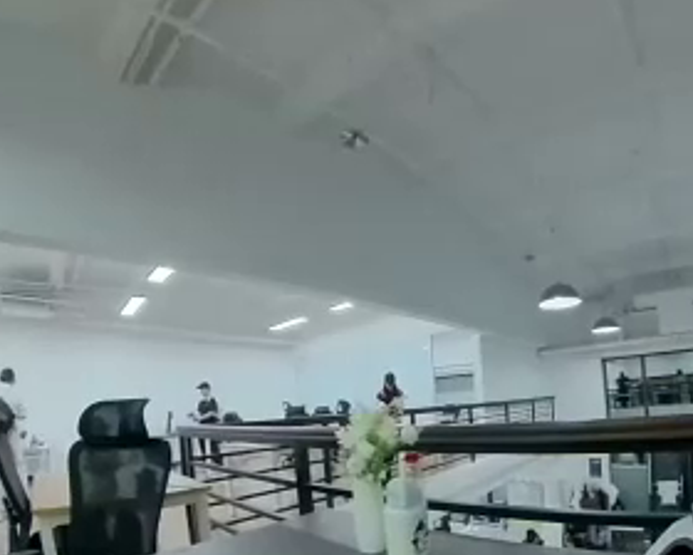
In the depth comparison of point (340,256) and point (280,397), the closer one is point (340,256).
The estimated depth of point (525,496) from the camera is 6.3m.
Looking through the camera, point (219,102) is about 3.2m away.
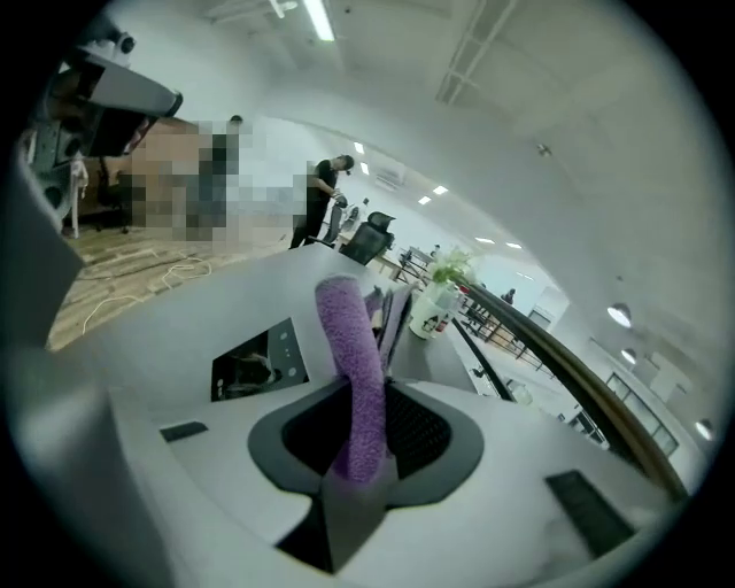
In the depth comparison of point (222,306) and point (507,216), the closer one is point (222,306).
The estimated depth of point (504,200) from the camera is 2.3m.
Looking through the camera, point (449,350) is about 0.6m away.
